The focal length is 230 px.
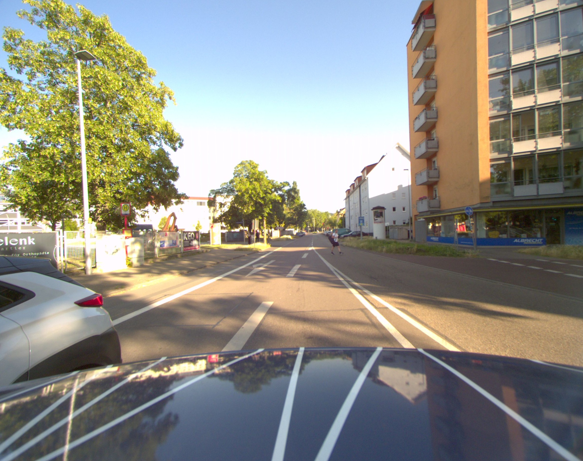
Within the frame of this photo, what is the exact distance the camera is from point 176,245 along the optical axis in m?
15.8

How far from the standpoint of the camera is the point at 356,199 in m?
60.9

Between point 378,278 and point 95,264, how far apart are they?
43.4 ft

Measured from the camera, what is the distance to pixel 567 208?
43.2ft

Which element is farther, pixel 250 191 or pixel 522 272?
pixel 250 191

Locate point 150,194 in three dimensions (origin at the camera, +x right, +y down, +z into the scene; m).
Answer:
(-9.42, -2.37, 15.91)

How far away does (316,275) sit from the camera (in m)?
8.87

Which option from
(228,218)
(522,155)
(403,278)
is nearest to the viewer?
(403,278)

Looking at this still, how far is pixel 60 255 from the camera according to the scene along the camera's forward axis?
8.80 meters

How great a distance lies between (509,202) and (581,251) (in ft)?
14.0

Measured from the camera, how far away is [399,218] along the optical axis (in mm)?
45909

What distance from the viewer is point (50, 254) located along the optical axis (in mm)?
8556

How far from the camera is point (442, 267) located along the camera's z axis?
383 inches

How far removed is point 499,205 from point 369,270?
11864 mm

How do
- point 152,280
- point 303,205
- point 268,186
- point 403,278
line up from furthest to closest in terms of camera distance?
point 303,205, point 268,186, point 152,280, point 403,278

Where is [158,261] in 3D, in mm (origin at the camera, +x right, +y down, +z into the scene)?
(-7750, 1807, 13866)

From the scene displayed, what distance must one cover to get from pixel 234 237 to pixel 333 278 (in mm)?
32371

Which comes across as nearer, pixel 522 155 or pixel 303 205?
pixel 522 155

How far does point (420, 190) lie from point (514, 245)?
11154 mm

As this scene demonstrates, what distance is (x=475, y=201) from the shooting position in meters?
15.9

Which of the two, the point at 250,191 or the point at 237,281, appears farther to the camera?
the point at 250,191

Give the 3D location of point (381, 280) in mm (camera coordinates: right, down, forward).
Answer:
(3074, 1693, 7671)

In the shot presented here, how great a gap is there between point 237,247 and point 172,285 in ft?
56.6
